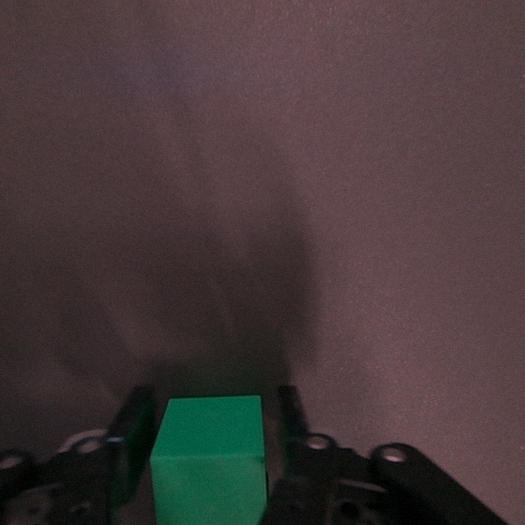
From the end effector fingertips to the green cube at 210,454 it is 1.8 in.
